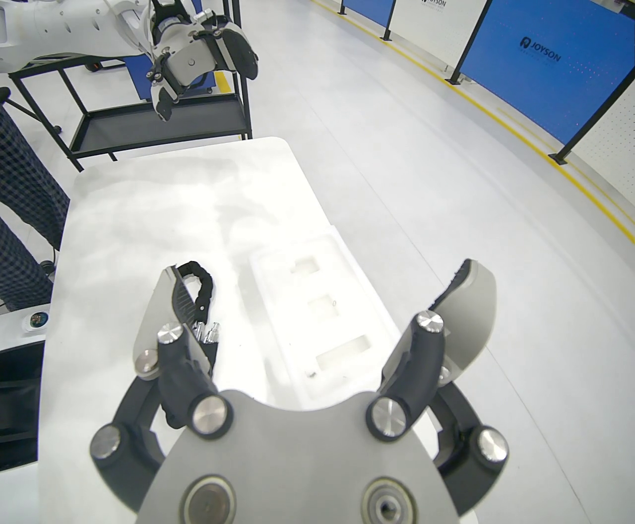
Tell me the distance from the viewpoint to pixel (328, 247). Reply in plain English.
That's 50 cm.
What depth does the camera see the large blue panel at (539, 49) at? Reply in plain English.
Its depth is about 176 cm.
distance from camera to pixel (283, 254)? Reply in plain English.
I'd say 48 cm.
camera to pixel (264, 94) distance pls
Reply in plain English.
Around 202 cm.
